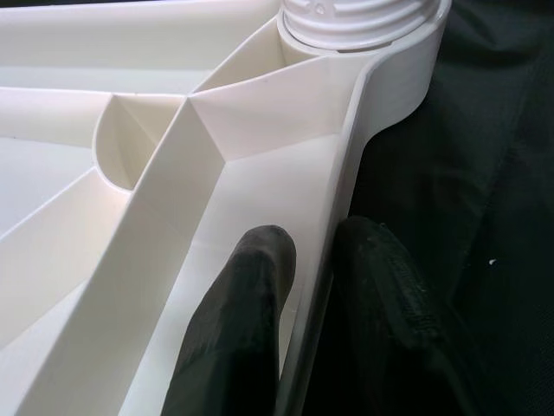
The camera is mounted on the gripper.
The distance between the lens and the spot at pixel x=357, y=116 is 120 millimeters.
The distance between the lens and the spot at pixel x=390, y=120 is 142 millimeters.
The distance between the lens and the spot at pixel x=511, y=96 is 139 millimeters.
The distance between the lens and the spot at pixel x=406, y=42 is 127 millimeters.
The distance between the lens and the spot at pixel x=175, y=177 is 139 millimeters.
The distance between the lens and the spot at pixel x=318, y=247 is 85 millimeters.
